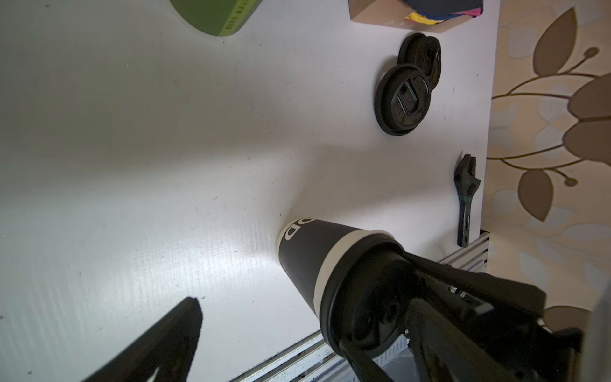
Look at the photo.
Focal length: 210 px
1. Estimate depth: the black sip lid at (357, 317).
Approx. 13.8cm
2. How far away does the point at (286, 31) sit from the point where this was shot?
Approx. 22.1cm
3. Roughly how much farther back than the point at (151, 124) is the point at (256, 237)?
Approx. 5.7cm
4. Depth-wise, the point at (335, 174) or the point at (555, 191): which comes first?
The point at (335, 174)
5. Depth estimate for the point at (467, 77), please.
Approx. 41.6cm
6. what is distance of the point at (117, 91) to the camera
Approx. 16.0cm
7. How far does the black sip lid at (357, 317) sit from the point at (467, 77)?
Approx. 48.8cm
